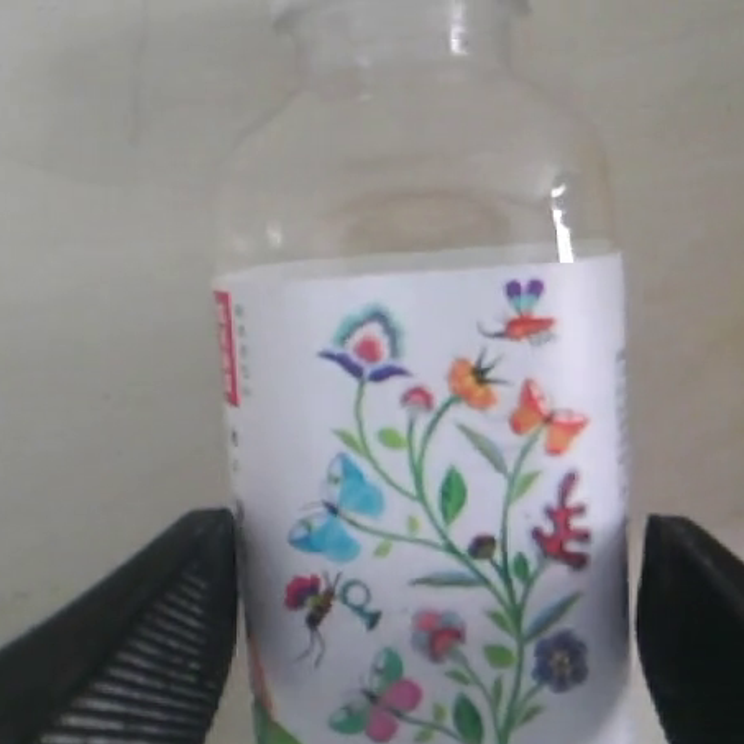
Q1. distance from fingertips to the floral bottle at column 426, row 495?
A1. about 17 millimetres

